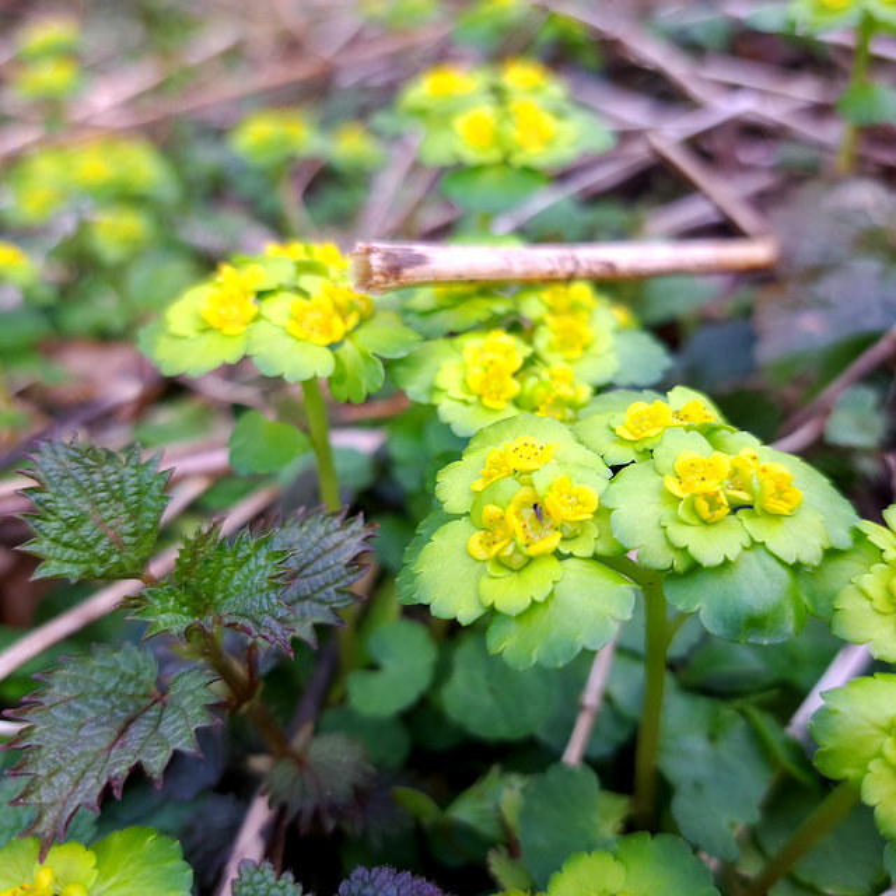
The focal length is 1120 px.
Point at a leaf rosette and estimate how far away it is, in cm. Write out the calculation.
Pixel: (283, 324)
Edges: (149, 329), (417, 338)
Apparent size = sqrt((417 - 149)**2 + (338 - 329)**2) = 268 px
Actual size ~ 3.9 cm
Depth = focal length * actual size / apparent size = 1120 * 3.9 / 268 = 16.3 cm
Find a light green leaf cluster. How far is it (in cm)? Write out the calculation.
Pixel: (716, 510)
Edges: (598, 398), (805, 599)
Apparent size = sqrt((805 - 598)**2 + (599 - 398)**2) = 289 px
Actual size ~ 3.6 cm
Depth = focal length * actual size / apparent size = 1120 * 3.6 / 289 = 14.0 cm
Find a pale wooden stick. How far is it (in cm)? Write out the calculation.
Pixel: (552, 262)
Edges: (354, 266), (774, 254)
Apparent size = sqrt((774 - 354)**2 + (266 - 254)**2) = 420 px
Actual size ~ 7.1 cm
Depth = focal length * actual size / apparent size = 1120 * 7.1 / 420 = 18.9 cm
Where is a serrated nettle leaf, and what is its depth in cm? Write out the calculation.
Pixel: (221, 588)
Edges: (132, 601), (287, 578)
Apparent size = sqrt((287 - 132)**2 + (601 - 578)**2) = 157 px
Actual size ~ 2.1 cm
Depth = focal length * actual size / apparent size = 1120 * 2.1 / 157 = 15.0 cm
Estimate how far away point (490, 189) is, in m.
0.208
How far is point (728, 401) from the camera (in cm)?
21.7
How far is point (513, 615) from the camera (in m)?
0.136
